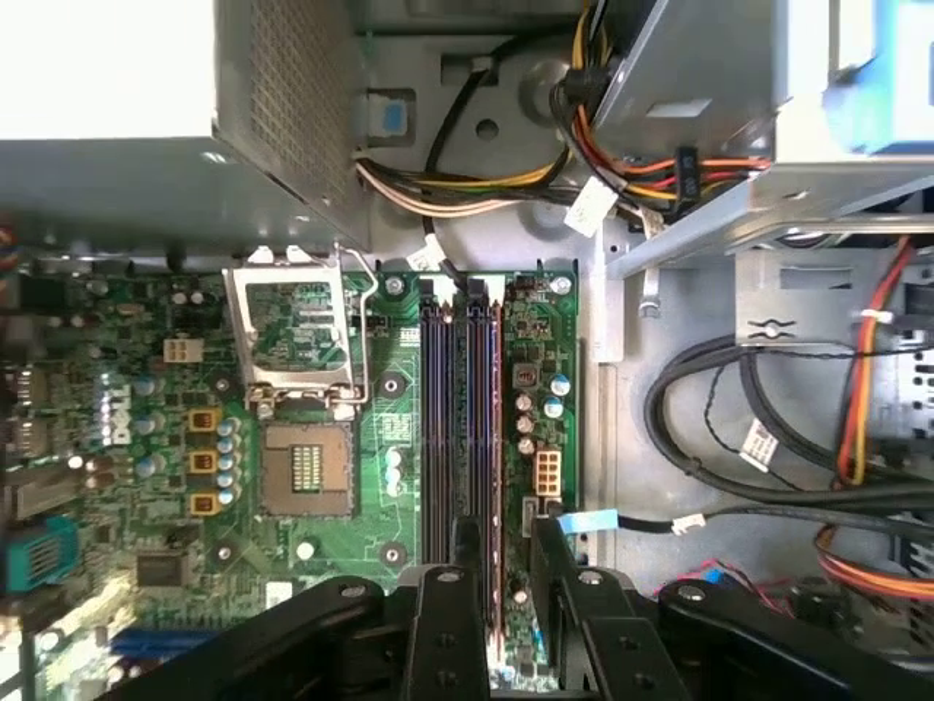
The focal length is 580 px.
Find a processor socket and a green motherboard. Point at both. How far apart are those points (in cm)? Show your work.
Processor socket: at (304, 468), depth ≈ 25.5 cm
Green motherboard: at (148, 440), depth ≈ 25.7 cm
Gap across the image ≈ 7.2 cm
Depth gap = 25.7 − 25.5 = 0.2 cm
Distance = √(gap across the image² + depth gap²) = √(7.2² + 0.2²) = 7.2 cm
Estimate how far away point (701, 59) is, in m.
0.158
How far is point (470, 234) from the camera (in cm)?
26.1
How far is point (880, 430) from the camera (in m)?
0.262
